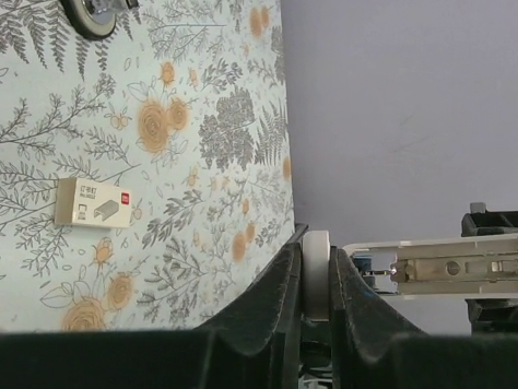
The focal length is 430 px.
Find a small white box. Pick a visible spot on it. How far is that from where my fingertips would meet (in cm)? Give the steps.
Where the fingertips would meet: pixel (316, 257), depth ≈ 14.9 cm
Small white box: pixel (86, 203), depth ≈ 28.3 cm
Ahead = object depth - fingertip depth = 28.3 - 14.9 = 13.4 cm
Right of the fingertips ≈ -15.4 cm
Down from the fingertips ≈ -1.9 cm
Straight-line distance = √(ahead² + right² + down²) = √(13.4² + (-15.4)² + (-1.9)²) = 20.5 cm
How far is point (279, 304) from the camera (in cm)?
9.2
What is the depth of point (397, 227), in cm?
79.0
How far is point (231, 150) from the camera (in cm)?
52.4
